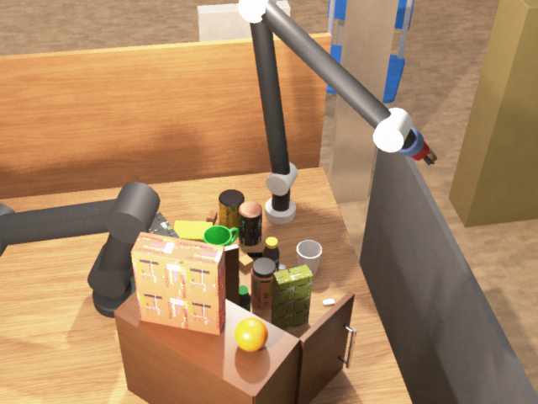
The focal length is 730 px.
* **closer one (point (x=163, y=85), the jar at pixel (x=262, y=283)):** the jar at pixel (x=262, y=283)
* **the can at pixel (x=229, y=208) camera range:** 2.07 m
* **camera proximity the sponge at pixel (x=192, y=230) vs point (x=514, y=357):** point (x=514, y=357)
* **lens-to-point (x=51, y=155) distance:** 2.24 m
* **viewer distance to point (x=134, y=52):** 2.06 m
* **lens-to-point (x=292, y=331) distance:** 1.88 m
